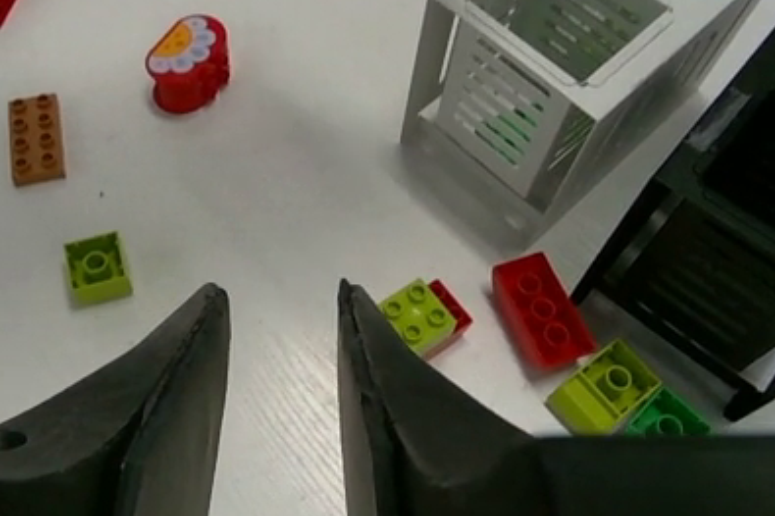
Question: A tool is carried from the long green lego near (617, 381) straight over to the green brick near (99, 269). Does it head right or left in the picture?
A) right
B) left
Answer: B)

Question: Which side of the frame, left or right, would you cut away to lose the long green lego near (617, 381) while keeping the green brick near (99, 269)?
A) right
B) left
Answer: A)

